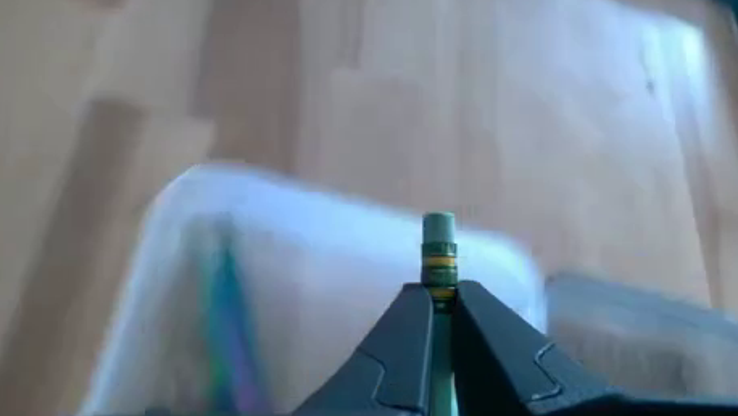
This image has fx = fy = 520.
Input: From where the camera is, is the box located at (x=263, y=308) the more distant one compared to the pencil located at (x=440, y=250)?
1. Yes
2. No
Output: 1.
